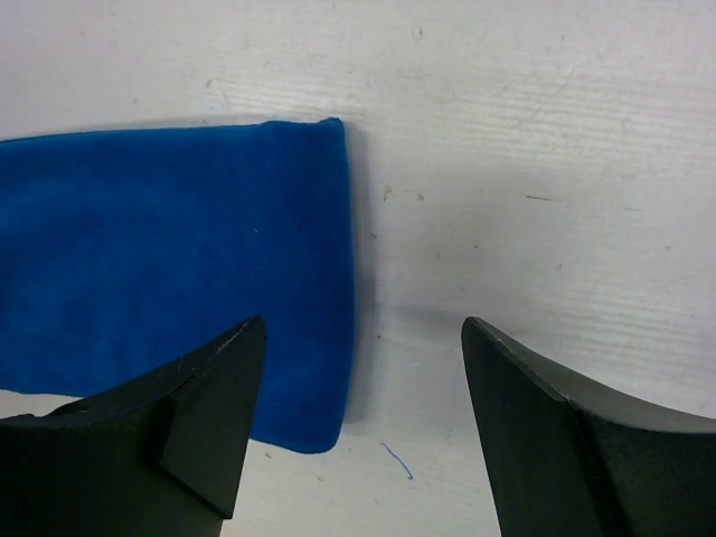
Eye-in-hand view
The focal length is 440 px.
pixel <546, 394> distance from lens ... 0.082 metres
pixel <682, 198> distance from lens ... 0.163 metres
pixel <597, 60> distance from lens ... 0.160 metres
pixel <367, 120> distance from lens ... 0.189 metres
